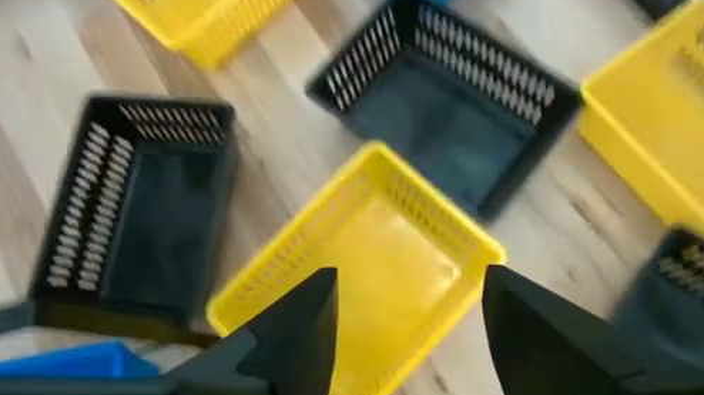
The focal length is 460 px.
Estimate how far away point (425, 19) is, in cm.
34.4
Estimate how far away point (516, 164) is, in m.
0.339
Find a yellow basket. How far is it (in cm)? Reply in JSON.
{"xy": [381, 227], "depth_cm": 34.2}
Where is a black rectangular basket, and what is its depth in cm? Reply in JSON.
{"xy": [133, 233], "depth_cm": 35.5}
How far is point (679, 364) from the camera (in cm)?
6.3
